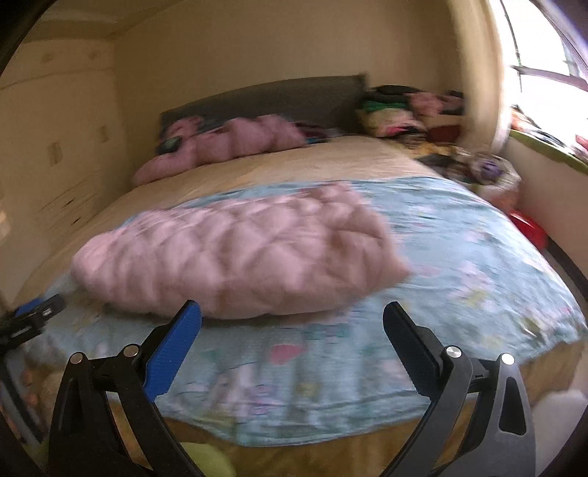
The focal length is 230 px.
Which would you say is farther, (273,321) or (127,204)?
(127,204)

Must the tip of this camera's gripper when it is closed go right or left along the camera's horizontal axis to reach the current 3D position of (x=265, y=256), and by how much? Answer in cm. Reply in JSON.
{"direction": "left", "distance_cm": 3.4}

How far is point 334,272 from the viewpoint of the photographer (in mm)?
252

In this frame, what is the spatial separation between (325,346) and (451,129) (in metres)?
1.848

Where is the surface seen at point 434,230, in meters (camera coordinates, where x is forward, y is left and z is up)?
(0.418, -0.307, 0.022)

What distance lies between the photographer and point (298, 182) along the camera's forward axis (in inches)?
31.47

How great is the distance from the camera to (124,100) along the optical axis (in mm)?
1824

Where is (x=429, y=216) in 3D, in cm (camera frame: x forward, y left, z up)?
(47.0, -33.0, 5.9)

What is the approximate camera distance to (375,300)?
298 millimetres

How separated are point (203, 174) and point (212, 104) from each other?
117.6cm

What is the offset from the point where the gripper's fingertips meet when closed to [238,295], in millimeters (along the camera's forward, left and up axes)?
(122, 64, -26)

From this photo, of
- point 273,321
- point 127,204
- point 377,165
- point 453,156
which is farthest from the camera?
point 453,156

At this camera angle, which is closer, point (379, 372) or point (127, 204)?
point (379, 372)

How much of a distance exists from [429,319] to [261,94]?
220.3 cm

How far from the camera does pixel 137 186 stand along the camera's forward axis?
143.4 cm

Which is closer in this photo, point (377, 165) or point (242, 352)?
point (242, 352)

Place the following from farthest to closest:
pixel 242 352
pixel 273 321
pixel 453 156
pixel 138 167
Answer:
pixel 138 167
pixel 453 156
pixel 273 321
pixel 242 352

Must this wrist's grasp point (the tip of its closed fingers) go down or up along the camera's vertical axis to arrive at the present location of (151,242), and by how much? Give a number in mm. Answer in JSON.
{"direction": "up", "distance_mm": 34}

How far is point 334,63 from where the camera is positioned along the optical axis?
1706 mm

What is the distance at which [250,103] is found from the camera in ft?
5.992

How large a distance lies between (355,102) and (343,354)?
2125mm

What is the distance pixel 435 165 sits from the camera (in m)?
1.388

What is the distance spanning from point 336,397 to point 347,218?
0.235m

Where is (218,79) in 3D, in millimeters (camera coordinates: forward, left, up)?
(1812, 779, 1698)

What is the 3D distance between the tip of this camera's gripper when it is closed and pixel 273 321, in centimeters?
18.4

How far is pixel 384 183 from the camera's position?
69.1 centimetres

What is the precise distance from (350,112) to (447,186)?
5.017ft
